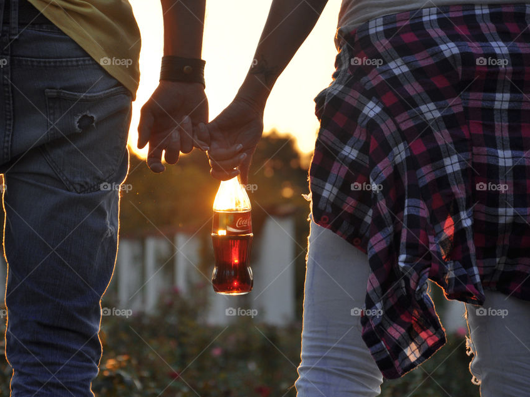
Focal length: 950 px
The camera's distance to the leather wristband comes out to 143.0 cm.
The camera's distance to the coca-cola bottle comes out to 150.0 cm.
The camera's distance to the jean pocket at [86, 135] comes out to 119.9 cm.
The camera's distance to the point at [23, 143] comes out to 117.0 cm.
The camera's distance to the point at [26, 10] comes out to 117.5 cm.
